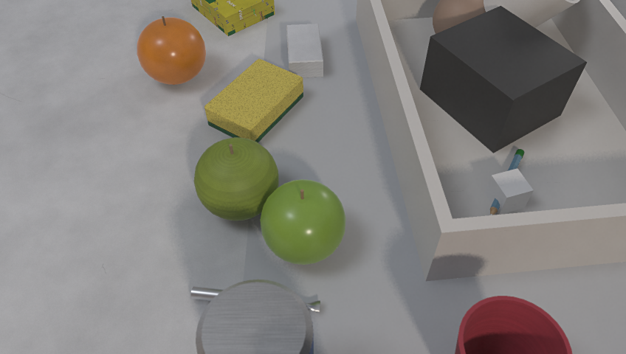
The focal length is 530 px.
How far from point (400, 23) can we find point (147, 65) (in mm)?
317

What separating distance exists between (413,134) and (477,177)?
0.339 feet

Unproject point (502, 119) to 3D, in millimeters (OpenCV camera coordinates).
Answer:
(179, -55, 501)

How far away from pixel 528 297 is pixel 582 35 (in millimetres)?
345

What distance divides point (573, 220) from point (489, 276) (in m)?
0.088

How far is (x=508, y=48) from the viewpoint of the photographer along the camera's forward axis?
1.723ft

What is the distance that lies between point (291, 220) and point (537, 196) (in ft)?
0.802

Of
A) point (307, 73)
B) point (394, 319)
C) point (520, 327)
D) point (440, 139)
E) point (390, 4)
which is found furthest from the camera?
point (390, 4)

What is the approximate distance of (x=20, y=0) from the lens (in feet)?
2.360

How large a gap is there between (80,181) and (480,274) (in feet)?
1.265

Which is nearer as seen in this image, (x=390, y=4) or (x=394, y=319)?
(x=394, y=319)

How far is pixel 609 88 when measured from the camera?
1.885 feet

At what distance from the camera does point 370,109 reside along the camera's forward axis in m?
0.580

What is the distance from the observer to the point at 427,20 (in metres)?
0.679

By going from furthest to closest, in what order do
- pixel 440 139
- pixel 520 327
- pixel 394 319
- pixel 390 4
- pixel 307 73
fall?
pixel 390 4 > pixel 307 73 > pixel 440 139 > pixel 394 319 > pixel 520 327

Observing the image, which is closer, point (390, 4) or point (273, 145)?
point (273, 145)

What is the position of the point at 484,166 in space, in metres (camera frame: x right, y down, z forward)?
(0.170, -0.011, 0.524)

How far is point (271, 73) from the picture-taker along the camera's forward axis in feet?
1.890

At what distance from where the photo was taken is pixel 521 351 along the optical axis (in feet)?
1.224

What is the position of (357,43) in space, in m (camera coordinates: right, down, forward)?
(0.055, -0.166, 0.655)

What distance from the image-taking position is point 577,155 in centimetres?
53.3

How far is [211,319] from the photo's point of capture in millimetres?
299

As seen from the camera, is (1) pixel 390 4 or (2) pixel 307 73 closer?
(2) pixel 307 73
